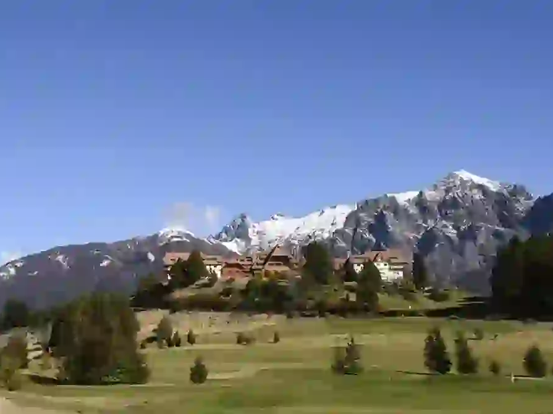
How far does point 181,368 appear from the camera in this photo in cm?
6577

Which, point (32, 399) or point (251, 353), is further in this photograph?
point (251, 353)

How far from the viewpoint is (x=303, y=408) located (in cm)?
3308

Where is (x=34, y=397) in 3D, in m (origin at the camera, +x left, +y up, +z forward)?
(10.50, -8.28, 36.23)

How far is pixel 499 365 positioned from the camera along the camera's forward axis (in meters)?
60.2

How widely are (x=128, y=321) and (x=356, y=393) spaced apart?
26877 mm

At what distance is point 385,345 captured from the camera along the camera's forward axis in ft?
261

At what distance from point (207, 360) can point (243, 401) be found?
3772 cm

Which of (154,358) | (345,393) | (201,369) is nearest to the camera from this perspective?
(345,393)

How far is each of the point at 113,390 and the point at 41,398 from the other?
317 inches

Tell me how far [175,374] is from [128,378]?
210 inches

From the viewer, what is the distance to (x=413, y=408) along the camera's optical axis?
107 ft

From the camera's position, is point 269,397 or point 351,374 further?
point 351,374

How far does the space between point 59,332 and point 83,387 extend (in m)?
17.7

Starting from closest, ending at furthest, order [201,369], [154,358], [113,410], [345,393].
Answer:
[113,410] → [345,393] → [201,369] → [154,358]

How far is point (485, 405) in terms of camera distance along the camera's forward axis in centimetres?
3309

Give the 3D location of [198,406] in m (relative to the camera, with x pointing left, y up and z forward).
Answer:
(3.14, -8.06, 33.74)

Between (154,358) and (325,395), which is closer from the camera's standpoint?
(325,395)

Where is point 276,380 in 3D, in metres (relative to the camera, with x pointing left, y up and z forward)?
(0.00, -10.05, 48.44)

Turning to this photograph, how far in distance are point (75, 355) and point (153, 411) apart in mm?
26007

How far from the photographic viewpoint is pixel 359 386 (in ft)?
136

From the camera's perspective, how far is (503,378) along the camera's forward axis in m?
46.7

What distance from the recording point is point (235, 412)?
31434mm
